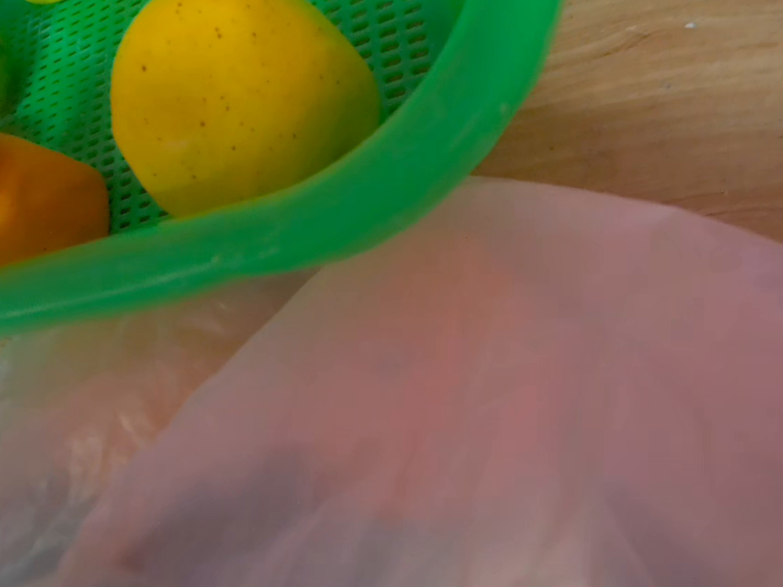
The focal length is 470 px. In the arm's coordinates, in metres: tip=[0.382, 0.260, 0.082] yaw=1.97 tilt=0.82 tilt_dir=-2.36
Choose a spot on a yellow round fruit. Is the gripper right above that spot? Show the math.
Yellow round fruit: at (241, 90)
Going straight down, the gripper lands at: (479, 453)
Gap right in the image: about -0.038 m
Gap up in the image: about 0.089 m
Image right, in the arm's axes = (cos(yaw), sin(yaw)) = (cos(1.97), sin(1.97)) = (-0.389, 0.921)
Image up, in the arm's axes = (-sin(yaw), cos(yaw)) = (-0.921, -0.389)
Move = gap right * image right + gap up * image up = -0.038 * (-0.389, 0.921) + 0.089 * (-0.921, -0.389) = (-0.067, -0.070) m
Target = tip + move = (0.382, 0.260) + (-0.067, -0.070) = (0.315, 0.190) m
Distance to move = sqrt((-0.067)^2 + (-0.070)^2) = 0.097 m
Lined up (within 0.02 m)? 0.097 >= 0.02, so no
